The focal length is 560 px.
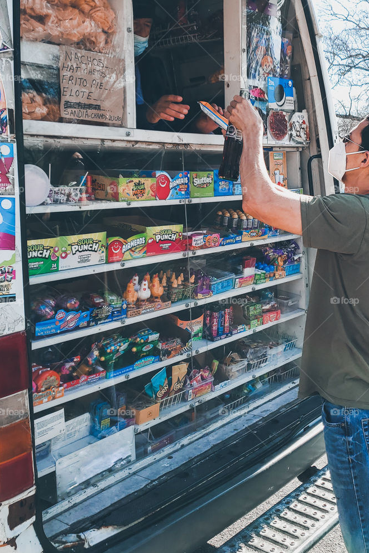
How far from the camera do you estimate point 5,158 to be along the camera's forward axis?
1.71m

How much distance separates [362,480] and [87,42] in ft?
7.26

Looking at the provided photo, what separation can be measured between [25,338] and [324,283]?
1.24m

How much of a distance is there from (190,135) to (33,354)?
135cm

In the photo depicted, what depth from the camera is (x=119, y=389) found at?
3.07 metres

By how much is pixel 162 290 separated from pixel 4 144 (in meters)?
1.52

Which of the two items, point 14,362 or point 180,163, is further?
point 180,163

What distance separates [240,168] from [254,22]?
146 cm

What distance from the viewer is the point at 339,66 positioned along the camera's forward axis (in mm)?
21719

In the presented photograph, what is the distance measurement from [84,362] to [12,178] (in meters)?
1.26

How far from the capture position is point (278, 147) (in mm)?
3671

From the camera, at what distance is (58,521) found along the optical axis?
7.48ft

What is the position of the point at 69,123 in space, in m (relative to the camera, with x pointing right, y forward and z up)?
(-0.50, 2.42, 0.66)

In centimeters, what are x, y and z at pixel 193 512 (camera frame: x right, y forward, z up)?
(4, 236, -99)

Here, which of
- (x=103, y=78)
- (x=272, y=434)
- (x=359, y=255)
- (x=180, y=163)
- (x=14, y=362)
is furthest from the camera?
(x=180, y=163)

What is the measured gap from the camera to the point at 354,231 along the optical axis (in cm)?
211

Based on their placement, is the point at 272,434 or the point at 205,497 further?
the point at 272,434

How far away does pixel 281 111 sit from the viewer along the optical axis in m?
3.49

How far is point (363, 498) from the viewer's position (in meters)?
2.18

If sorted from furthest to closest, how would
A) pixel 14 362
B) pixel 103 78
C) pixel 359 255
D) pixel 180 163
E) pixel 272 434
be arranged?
pixel 180 163
pixel 272 434
pixel 103 78
pixel 359 255
pixel 14 362

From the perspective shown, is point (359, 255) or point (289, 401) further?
point (289, 401)

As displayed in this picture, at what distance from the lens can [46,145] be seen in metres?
2.42

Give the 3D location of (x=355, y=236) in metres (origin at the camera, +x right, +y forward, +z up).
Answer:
(0.65, 2.12, 0.15)
